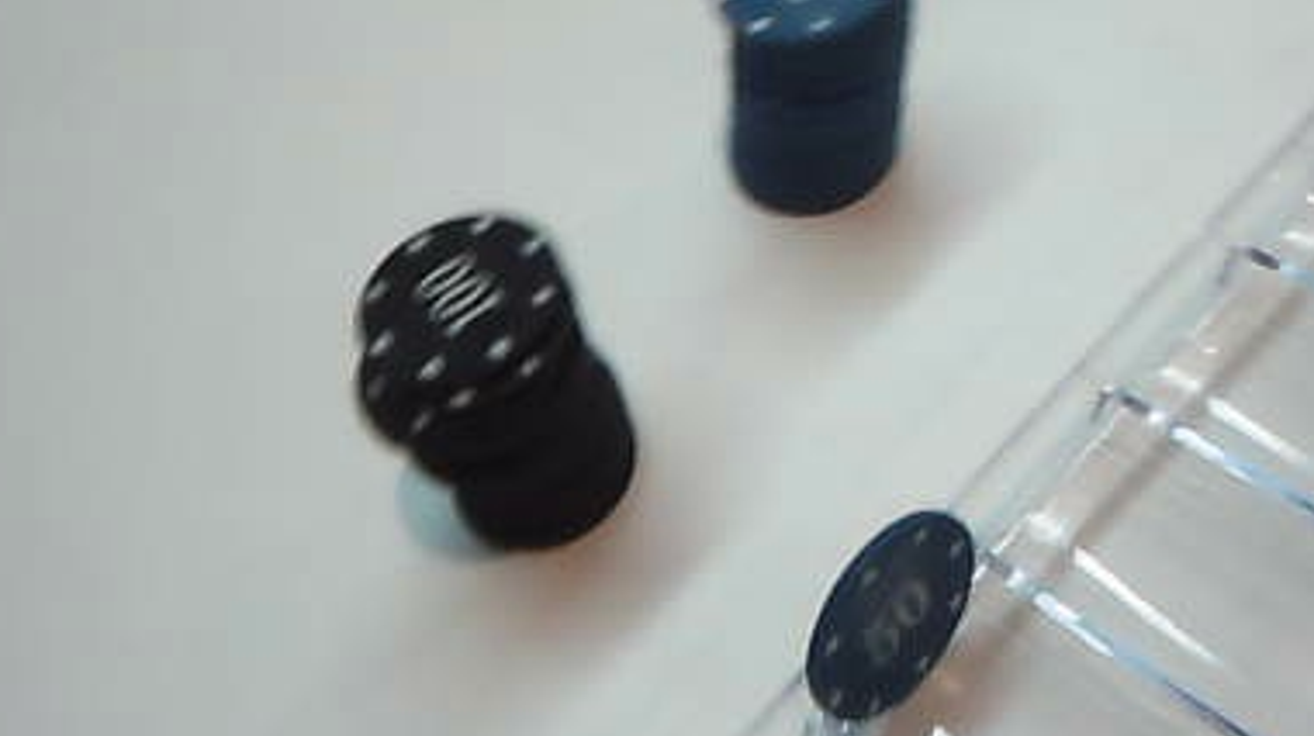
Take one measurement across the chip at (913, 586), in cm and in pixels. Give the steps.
Physical size ≈ 3.9 cm
Endpoints: (822, 709), (963, 521)
Size in the image = √((963 − 822)² + (709 − 521)²) = 235 px
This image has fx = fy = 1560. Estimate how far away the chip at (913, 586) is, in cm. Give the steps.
Distance from the camera = focal length × physical size / size in the image = 1560 × 3.9 / 235 = 25.9 cm
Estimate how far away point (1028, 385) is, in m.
0.306
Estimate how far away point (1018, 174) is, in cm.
33.8
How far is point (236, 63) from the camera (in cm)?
41.7
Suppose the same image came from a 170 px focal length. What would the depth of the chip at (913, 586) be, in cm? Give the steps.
Distance from the camera = focal length × physical size / size in the image = 170 × 3.9 / 235 = 2.8 cm
